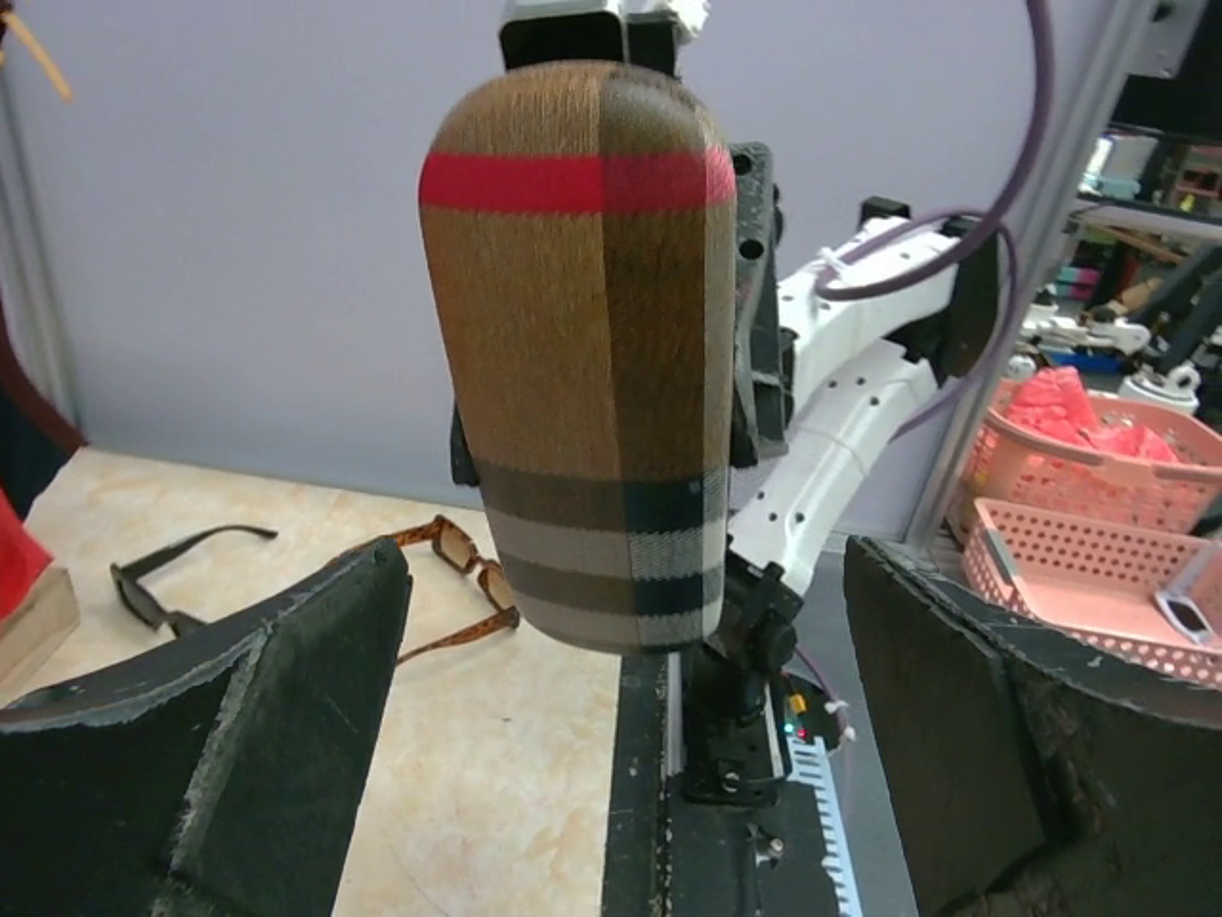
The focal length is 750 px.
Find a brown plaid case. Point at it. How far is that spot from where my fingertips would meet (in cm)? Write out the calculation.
Where the fingertips would meet: at (625, 556), depth ≈ 14.9 cm
Brown plaid case: at (579, 180), depth ≈ 12.7 cm
Ahead = object depth − fingertip depth = 12.7 − 14.9 = -2.2 cm
Right of the fingertips ≈ -0.8 cm
Down from the fingertips ≈ -6.7 cm
Total distance = √(ahead² + right² + down²) = √((-2.2)² + (-0.8)² + (-6.7)²) = 7.1 cm
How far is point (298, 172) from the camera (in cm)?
74.6
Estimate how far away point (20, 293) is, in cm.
80.0
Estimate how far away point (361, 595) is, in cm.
12.5
